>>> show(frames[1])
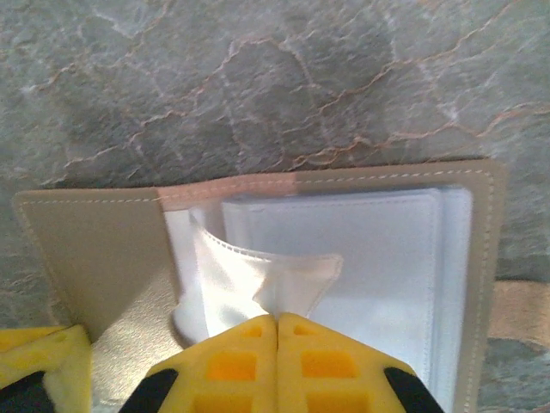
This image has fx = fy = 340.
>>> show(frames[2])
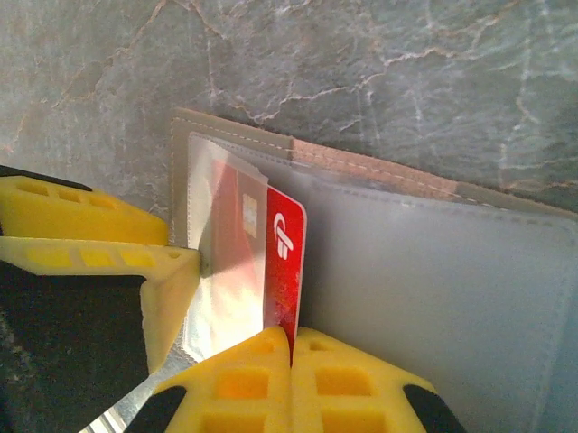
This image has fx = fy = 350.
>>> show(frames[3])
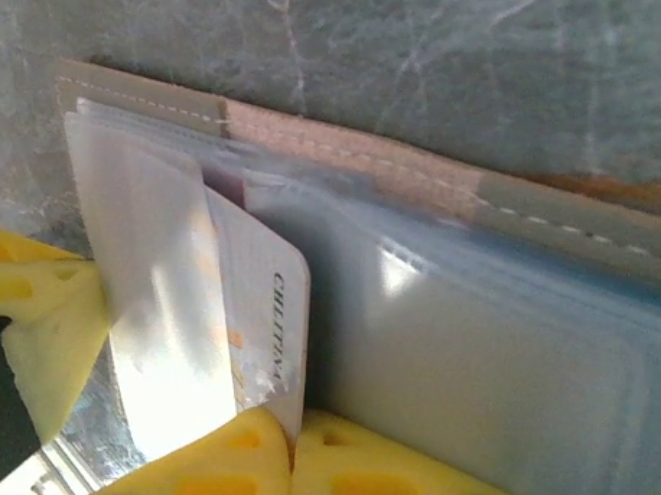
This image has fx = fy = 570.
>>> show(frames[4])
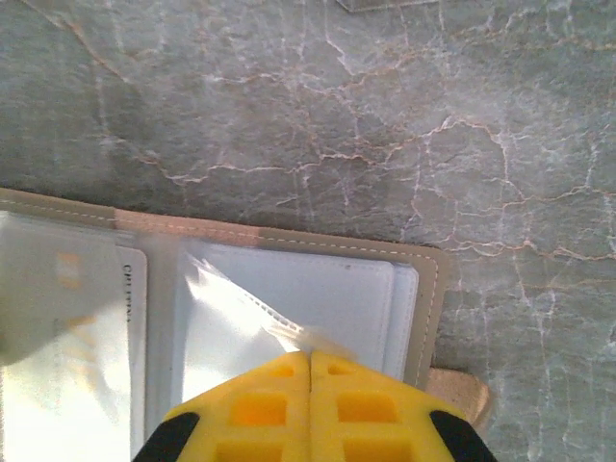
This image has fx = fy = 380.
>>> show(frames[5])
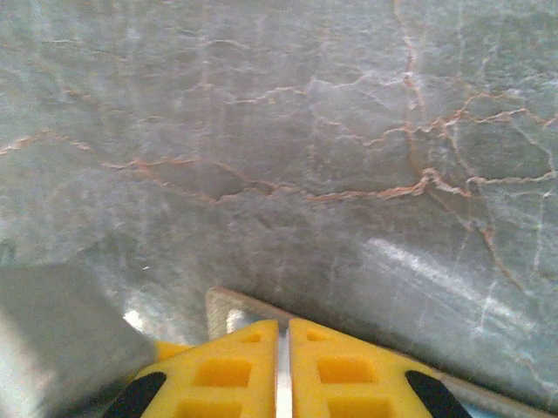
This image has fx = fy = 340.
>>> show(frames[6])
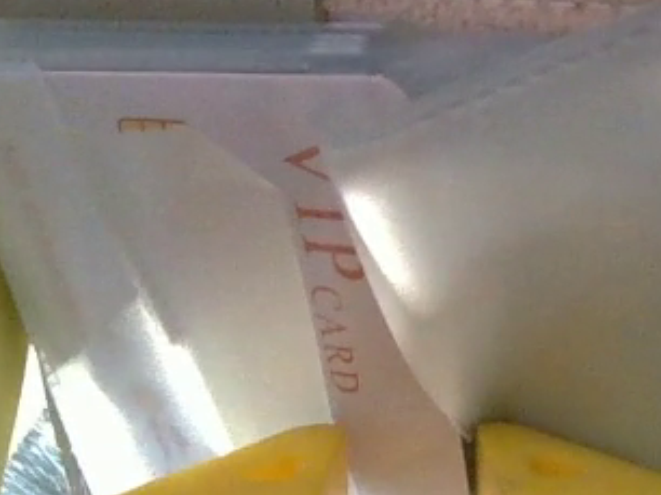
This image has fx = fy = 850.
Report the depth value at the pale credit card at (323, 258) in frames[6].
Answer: The camera is separated from the pale credit card at (323, 258) in frames[6] by 0.089 m.
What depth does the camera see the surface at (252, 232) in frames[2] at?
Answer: The surface at (252, 232) in frames[2] sits 0.109 m from the camera.
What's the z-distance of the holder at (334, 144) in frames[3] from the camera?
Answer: Relative to the camera, the holder at (334, 144) in frames[3] sits at a depth of 0.077 m.
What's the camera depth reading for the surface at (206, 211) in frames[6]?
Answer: Relative to the camera, the surface at (206, 211) in frames[6] sits at a depth of 0.091 m.
